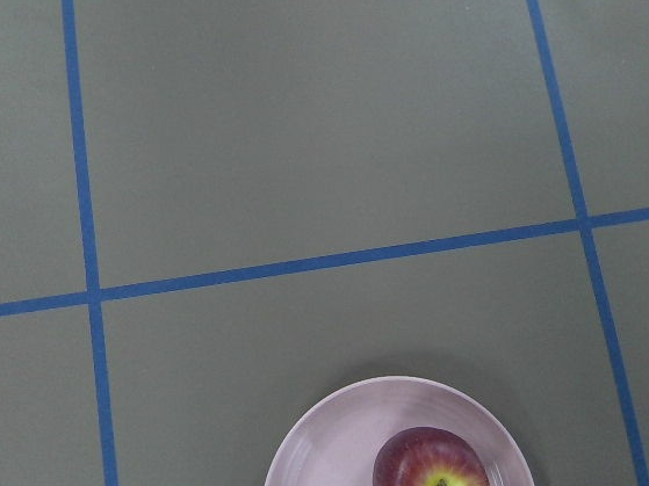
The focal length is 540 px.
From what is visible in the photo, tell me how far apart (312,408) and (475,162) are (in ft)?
0.788

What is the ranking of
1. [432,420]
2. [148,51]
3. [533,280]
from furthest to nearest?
[148,51] → [533,280] → [432,420]

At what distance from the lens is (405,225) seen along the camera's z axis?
1.454ft

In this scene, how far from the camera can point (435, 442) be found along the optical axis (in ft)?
1.144

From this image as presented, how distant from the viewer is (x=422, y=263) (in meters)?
0.438

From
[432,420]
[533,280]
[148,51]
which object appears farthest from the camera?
[148,51]

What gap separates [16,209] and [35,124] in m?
0.073

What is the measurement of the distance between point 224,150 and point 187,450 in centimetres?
24.2

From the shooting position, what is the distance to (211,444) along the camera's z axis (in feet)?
1.345

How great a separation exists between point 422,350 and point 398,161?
15.7 centimetres

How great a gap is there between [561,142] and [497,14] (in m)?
0.127

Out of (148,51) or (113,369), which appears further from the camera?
(148,51)

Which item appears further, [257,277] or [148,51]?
[148,51]

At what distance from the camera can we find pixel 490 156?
0.455 meters

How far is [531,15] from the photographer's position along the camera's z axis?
18.84 inches

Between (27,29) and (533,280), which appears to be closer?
(533,280)

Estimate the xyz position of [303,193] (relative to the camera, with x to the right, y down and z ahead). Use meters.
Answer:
(-0.017, -0.041, 0.446)

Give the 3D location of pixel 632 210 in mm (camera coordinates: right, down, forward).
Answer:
(256, -27, 449)

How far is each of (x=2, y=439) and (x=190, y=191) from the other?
0.239 m

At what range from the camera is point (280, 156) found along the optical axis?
17.78 inches

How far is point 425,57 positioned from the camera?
0.469 metres

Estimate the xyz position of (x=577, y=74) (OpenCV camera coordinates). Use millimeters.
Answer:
(219, -145, 469)

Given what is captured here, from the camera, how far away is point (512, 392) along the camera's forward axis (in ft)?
1.383
